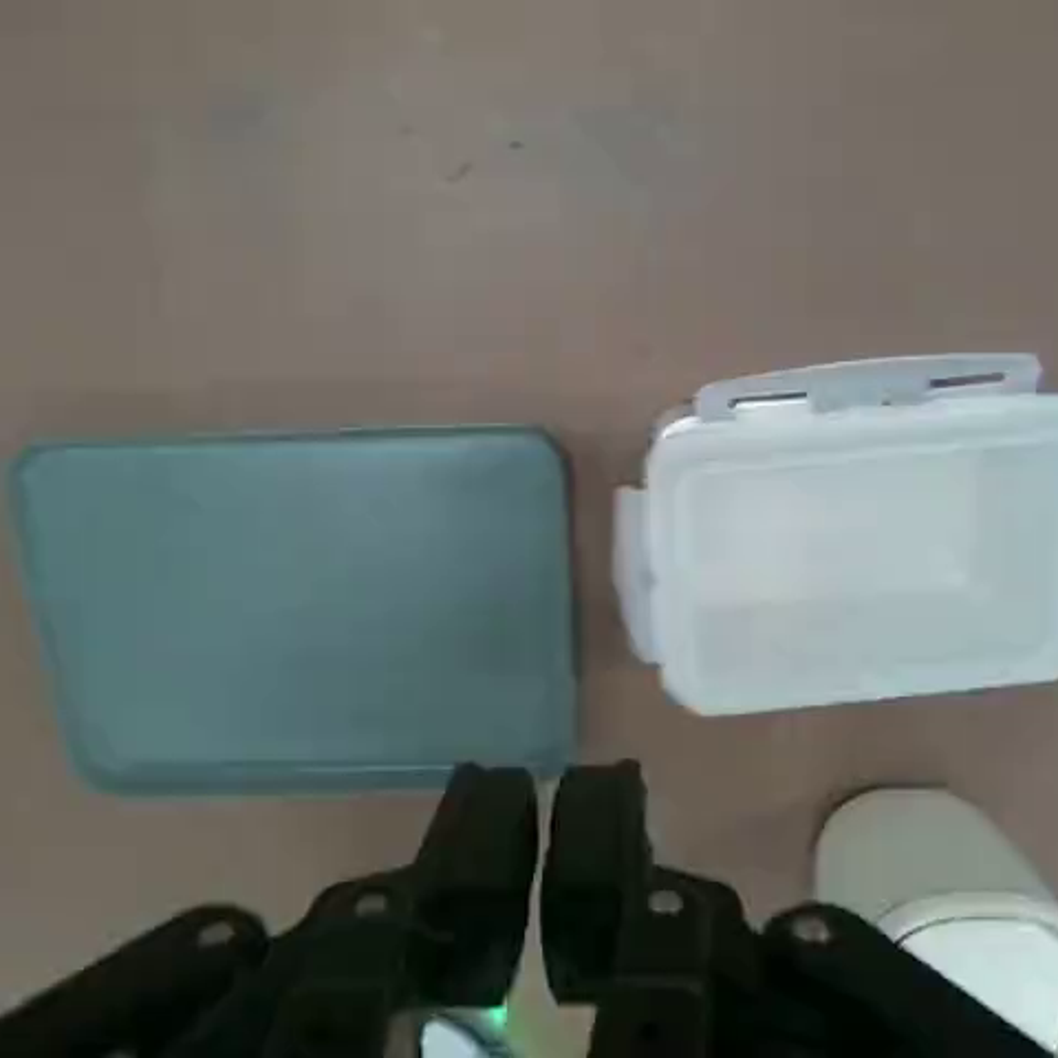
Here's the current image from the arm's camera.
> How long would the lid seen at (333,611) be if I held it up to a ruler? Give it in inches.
13.8 inches.
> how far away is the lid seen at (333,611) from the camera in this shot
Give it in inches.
21.7 inches.
